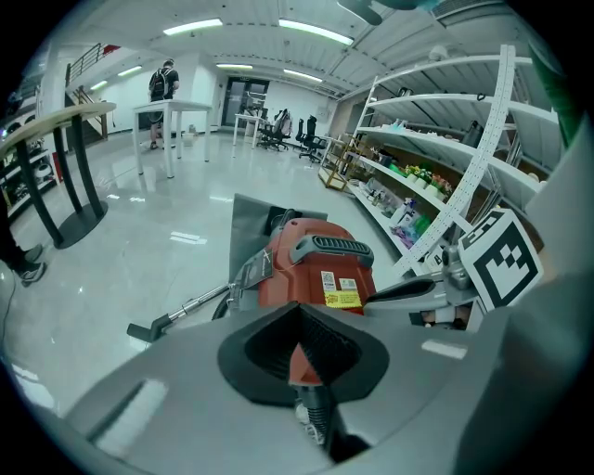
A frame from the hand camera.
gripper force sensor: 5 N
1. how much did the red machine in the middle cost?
can't tell from the photo
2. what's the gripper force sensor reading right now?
the gripper force sensor reads 5 N.
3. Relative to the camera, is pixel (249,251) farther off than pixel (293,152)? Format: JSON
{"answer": false}
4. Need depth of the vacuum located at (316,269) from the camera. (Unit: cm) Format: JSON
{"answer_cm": 20.2}
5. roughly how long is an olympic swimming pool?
an olympic swimming pool is 50 metres long.
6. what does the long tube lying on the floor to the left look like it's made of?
shiny metal
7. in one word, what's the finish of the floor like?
glossy
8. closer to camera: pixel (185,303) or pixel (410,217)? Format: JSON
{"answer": "pixel (185,303)"}
